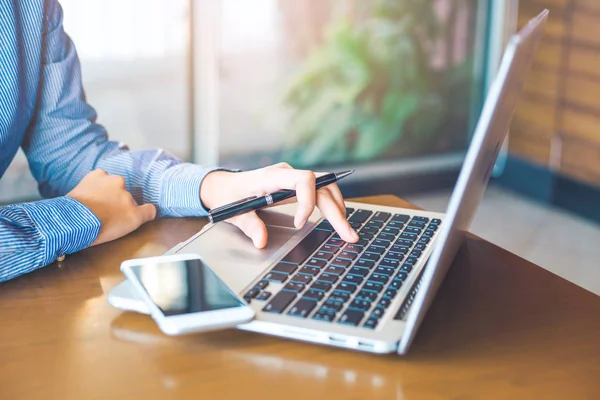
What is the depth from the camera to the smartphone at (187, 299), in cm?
68.7
